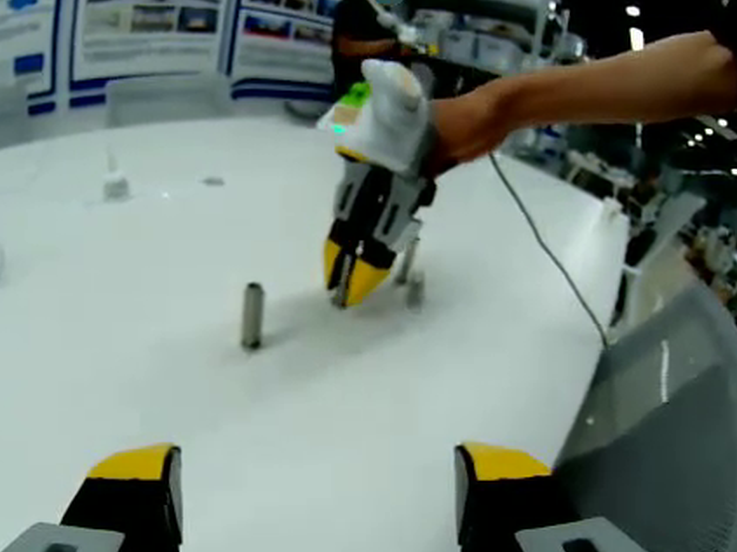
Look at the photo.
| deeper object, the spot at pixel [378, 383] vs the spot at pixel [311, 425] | The spot at pixel [378, 383] |
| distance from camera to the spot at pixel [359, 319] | 341 millimeters |
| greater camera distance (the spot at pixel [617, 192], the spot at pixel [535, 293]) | The spot at pixel [617, 192] |
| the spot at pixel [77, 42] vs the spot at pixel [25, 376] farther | The spot at pixel [77, 42] |
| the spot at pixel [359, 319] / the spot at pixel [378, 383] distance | 78 millimeters |
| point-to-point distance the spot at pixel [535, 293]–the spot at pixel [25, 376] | 571 millimeters |
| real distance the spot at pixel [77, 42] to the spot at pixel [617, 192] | 6238 millimeters |
